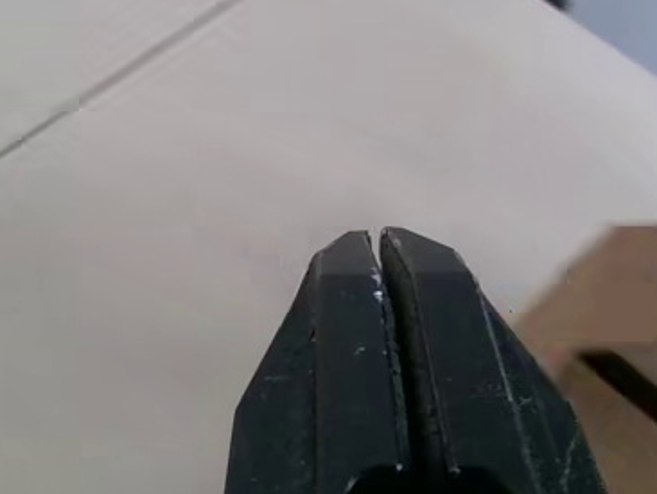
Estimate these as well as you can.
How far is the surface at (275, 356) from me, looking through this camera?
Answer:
7.2 cm.
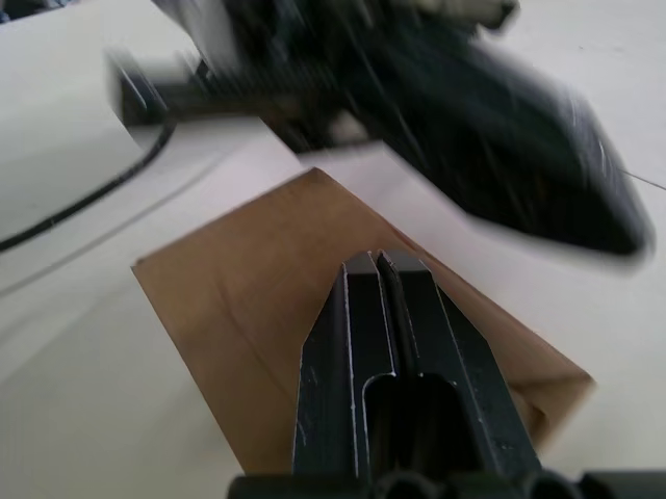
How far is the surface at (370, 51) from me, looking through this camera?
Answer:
8.3 cm.
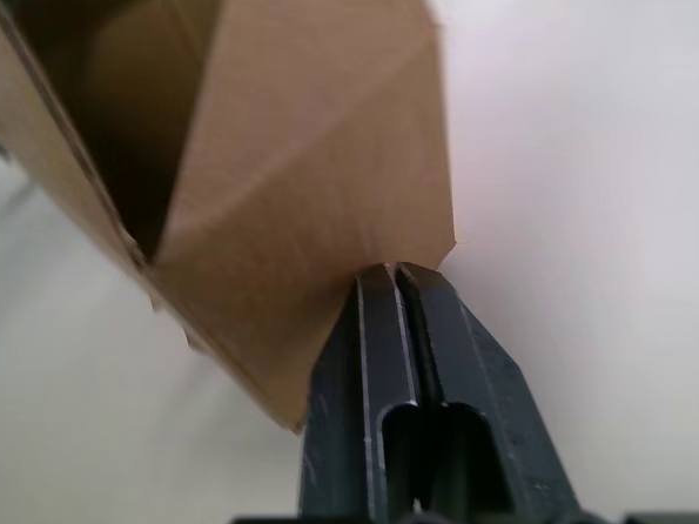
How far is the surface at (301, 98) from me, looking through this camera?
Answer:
6.8 cm.
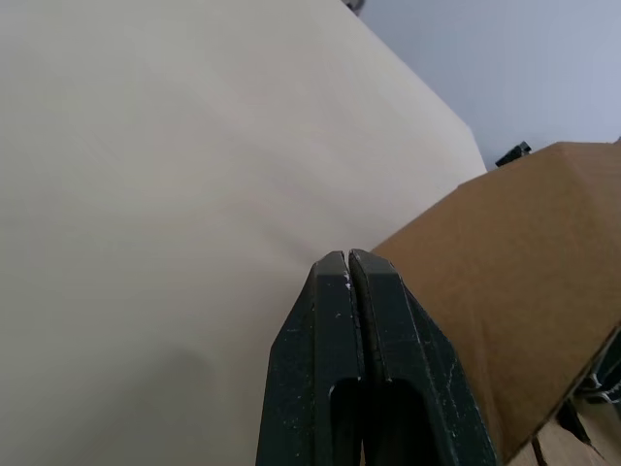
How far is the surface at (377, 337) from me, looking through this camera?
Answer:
6.2 cm.
